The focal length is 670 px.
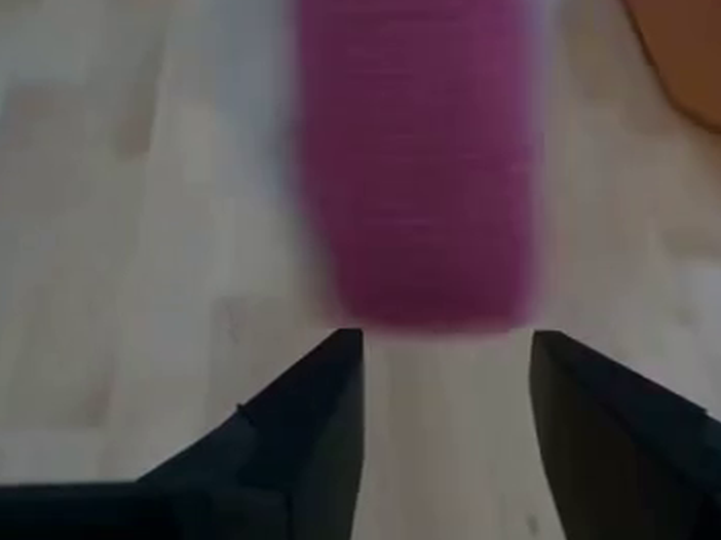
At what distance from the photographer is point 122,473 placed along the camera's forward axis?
0.289m

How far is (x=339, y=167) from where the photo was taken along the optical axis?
9.5cm

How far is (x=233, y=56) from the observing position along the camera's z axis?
428 mm

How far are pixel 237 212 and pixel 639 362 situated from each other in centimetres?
22.9

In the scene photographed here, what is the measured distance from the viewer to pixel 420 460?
306mm

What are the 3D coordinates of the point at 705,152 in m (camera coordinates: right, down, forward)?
(0.231, -0.078, 0.433)

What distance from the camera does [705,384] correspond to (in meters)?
0.343

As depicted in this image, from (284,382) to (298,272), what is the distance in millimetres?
268

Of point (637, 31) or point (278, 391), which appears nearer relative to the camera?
point (278, 391)

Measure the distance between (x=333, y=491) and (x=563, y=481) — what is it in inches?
1.34

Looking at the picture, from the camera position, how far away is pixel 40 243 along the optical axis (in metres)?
0.343

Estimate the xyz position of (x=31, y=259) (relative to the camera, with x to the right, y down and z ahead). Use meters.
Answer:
(-0.163, -0.005, 0.337)

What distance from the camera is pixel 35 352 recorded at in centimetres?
31.3

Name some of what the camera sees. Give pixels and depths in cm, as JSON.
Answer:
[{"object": "bandage", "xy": [411, 113], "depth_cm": 9.3}]

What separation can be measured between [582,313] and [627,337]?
0.027 m

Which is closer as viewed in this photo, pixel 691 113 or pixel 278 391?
pixel 278 391

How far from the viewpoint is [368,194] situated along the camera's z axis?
0.313ft
